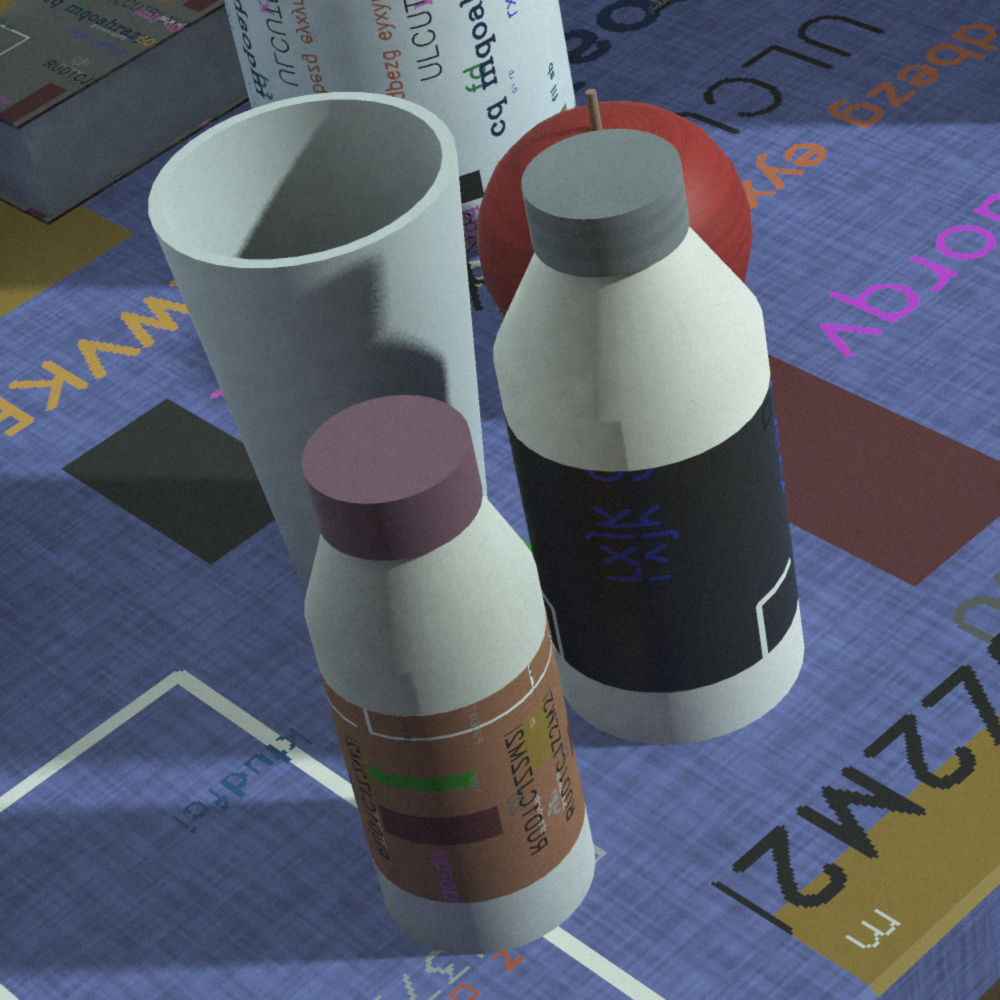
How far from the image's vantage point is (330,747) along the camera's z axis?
1.899 ft

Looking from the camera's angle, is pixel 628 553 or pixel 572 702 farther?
pixel 572 702

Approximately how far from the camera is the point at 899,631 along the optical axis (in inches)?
22.75

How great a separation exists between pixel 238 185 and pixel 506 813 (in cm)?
16.3

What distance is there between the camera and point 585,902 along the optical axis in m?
0.534

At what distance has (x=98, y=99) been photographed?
2.482 feet

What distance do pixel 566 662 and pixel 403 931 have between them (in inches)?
2.67

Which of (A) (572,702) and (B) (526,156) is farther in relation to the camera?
(B) (526,156)

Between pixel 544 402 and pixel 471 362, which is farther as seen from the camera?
pixel 471 362

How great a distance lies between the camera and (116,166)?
770 mm

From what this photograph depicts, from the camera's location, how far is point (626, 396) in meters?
0.508

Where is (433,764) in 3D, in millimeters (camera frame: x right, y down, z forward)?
(-12, 48, 495)

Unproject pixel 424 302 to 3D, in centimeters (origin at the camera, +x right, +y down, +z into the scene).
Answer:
(-1.5, -4.1, 55.9)

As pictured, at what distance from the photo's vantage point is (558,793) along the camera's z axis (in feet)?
1.687

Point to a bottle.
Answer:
(647, 451)

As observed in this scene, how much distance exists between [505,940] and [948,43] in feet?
1.102

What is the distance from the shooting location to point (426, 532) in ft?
1.541

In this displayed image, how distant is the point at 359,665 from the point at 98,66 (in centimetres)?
32.4
